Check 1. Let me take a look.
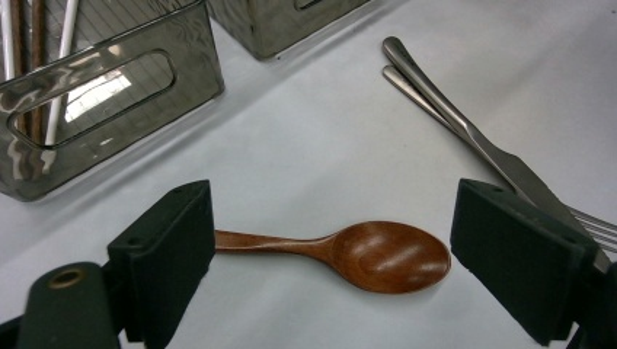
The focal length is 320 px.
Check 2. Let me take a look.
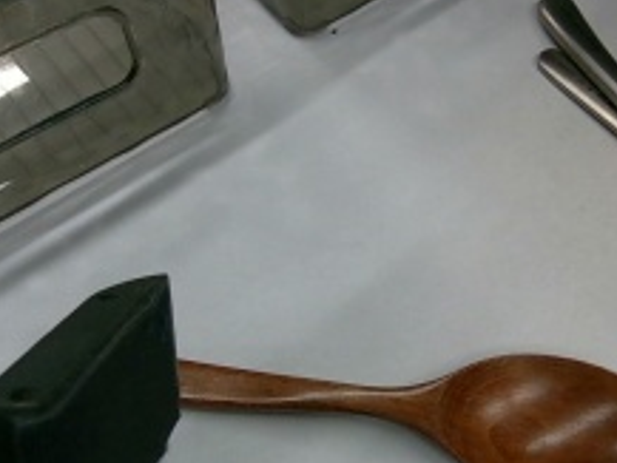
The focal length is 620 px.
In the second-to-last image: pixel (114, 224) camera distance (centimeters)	19.1
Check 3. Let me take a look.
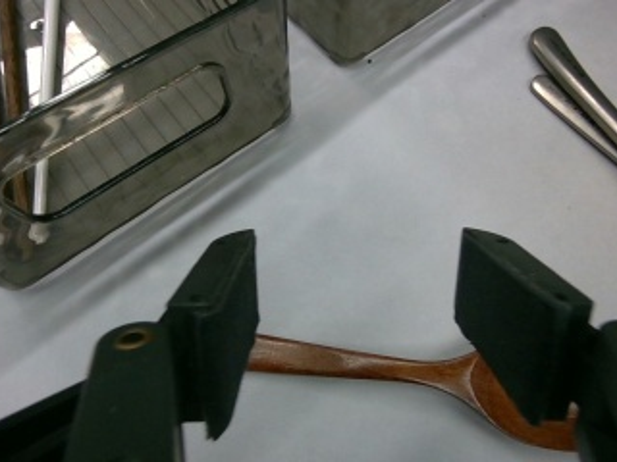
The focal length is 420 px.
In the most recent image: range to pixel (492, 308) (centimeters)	8.5
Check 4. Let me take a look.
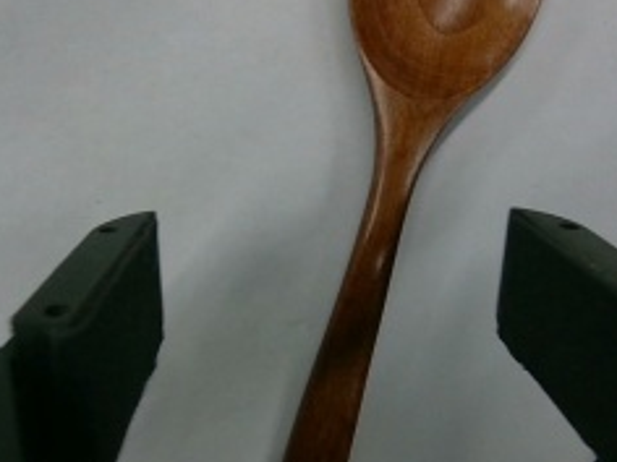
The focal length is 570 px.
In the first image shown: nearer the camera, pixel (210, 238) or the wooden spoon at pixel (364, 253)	pixel (210, 238)
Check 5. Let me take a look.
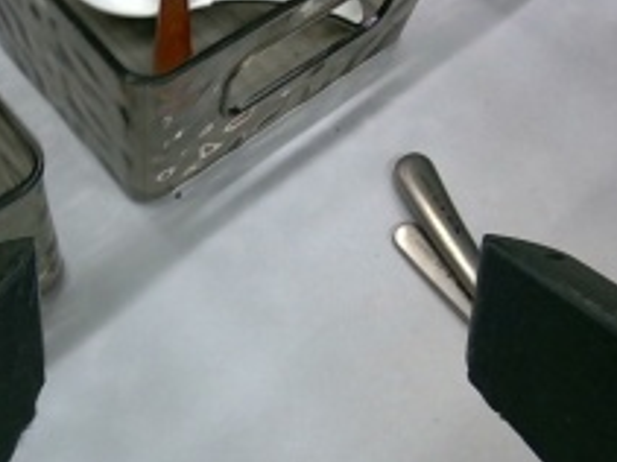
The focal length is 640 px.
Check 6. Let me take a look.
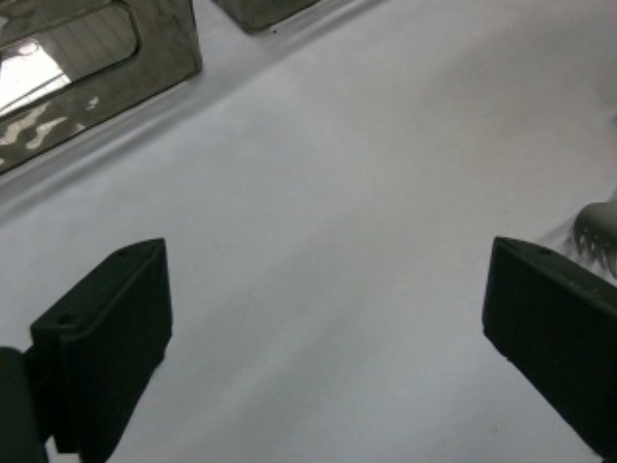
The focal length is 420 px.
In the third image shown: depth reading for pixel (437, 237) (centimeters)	18.5
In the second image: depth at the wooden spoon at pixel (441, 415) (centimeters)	17.2
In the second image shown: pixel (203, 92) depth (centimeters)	23.1
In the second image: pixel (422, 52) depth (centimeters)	25.3
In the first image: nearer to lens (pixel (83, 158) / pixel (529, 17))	pixel (83, 158)
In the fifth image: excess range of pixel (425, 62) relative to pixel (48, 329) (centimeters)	8.9
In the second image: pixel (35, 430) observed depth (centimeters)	6.4
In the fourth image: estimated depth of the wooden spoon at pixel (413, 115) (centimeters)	12.4
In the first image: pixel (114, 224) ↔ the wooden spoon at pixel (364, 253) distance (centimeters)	15.2
